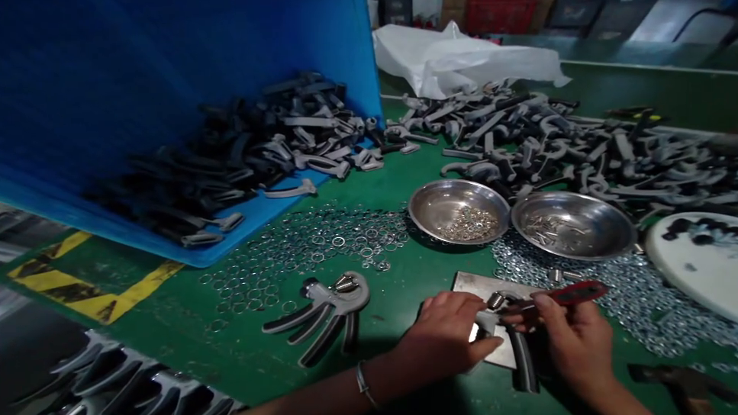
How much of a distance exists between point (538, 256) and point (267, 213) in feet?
1.760

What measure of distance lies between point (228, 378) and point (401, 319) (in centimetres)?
24.7

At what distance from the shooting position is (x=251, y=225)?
0.515 m

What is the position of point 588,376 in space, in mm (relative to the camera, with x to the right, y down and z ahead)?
(216, 224, 177)

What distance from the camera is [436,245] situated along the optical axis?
413 mm

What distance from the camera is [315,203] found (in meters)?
0.548

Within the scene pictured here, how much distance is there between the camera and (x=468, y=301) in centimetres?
27.3

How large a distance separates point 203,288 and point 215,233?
0.421 feet

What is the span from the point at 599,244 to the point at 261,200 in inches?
25.85

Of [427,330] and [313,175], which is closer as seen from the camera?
[427,330]

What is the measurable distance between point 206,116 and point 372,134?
34.4 centimetres

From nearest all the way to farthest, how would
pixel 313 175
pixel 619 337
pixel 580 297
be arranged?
pixel 580 297 < pixel 619 337 < pixel 313 175

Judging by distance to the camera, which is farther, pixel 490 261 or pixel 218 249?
pixel 218 249

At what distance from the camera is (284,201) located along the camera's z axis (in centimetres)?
55.8

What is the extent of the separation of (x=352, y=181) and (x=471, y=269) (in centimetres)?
38.1

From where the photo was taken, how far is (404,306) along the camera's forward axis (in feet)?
1.121

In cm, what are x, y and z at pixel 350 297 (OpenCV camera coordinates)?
(-2.9, 18.1, 34.7)

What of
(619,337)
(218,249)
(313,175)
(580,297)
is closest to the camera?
(580,297)

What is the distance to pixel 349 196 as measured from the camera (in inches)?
21.76

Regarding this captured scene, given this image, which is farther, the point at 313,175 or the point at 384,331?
the point at 313,175

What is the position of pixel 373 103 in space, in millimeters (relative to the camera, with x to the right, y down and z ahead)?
(16, -332, 631)

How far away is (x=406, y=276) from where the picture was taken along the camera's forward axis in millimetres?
379

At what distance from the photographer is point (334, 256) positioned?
433mm
